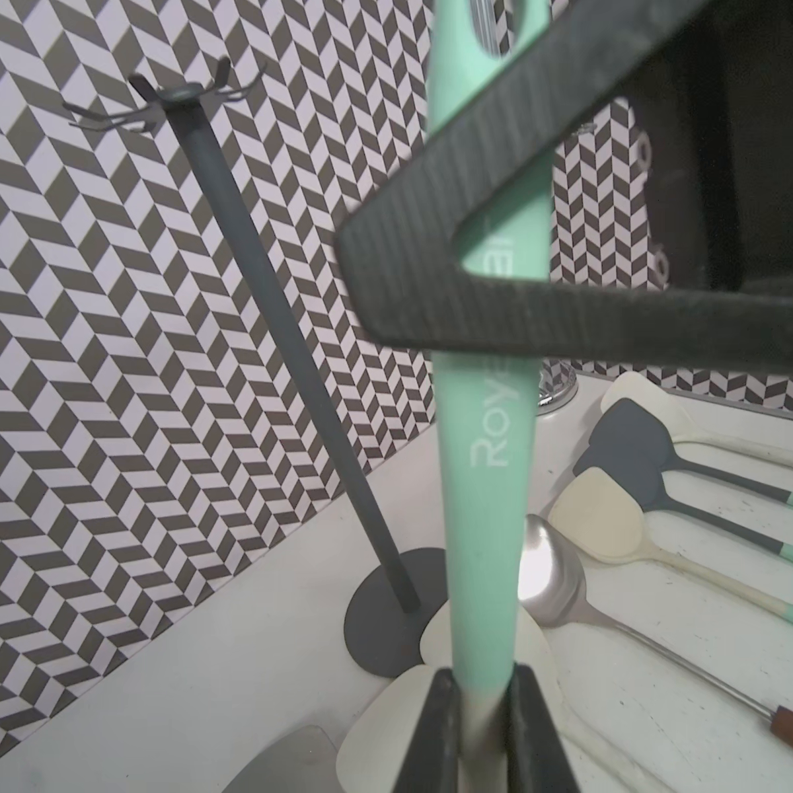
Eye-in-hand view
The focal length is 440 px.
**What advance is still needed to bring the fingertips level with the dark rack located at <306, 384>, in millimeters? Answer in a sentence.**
For the fingertips to be even with the dark rack located at <306, 384>, the arm must advance 232 mm.

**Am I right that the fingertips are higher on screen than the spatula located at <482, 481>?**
No.

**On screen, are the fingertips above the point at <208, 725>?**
Yes.

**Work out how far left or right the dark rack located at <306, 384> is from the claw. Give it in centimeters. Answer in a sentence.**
In the left-right direction, the dark rack located at <306, 384> is displaced from the claw by 11.0 cm left.

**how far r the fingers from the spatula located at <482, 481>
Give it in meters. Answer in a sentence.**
Measured at the fingertips, my distance to the spatula located at <482, 481> is 0.051 m.

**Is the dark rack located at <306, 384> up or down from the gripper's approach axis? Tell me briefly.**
Shift down.

